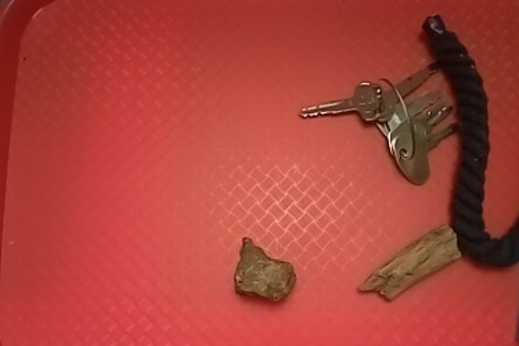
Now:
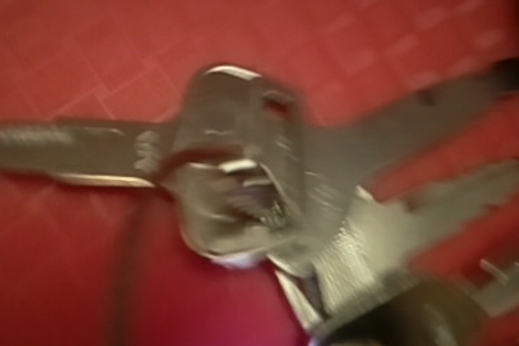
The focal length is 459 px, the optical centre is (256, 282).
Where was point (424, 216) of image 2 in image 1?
[415, 105]
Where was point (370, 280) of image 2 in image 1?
[404, 121]
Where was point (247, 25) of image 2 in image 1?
[364, 74]
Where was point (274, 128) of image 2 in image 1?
[375, 93]
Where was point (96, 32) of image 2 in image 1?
[333, 82]
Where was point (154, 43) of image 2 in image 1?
[345, 82]
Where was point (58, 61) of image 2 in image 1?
[327, 90]
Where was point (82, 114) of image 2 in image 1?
[334, 99]
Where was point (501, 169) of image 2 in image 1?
[435, 91]
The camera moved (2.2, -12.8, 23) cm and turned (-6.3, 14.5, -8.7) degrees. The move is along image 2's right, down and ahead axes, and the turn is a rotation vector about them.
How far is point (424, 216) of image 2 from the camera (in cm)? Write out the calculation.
Same point in image 1: (415, 105)
Lens distortion: small
Without the rotation = (415, 105) rotated by (6.3, -14.5, 8.7) degrees = (325, 75)
Disparity in y = 75 - 216 = -141 px
Pixels from centre = 75 - 282 = -207 px
Depth = (focal length * move down - pixels from centre * move ahead) / disparity = (459 * (-12.8) - (-207) * 23) / (-141) = (-5875.2 - (-4761)) / (-141) = -1114.2 / (-141) = 7.9 cm
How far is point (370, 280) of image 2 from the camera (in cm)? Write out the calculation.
Same point in image 1: (404, 121)
Lens distortion: small
Without the rotation = (404, 121) rotated by (6.3, -14.5, 8.7) degrees = (313, 88)
Disparity in y = 88 - 280 = -192 px
Pixels from centre = 88 - 282 = -194 px
Depth = (focal length * move down - pixels from centre * move ahead) / disparity = (459 * (-12.8) - (-194) * 23) / (-192) = (-5875.2 - (-4462)) / (-192) = -1413.2 / (-192) = 7.4 cm
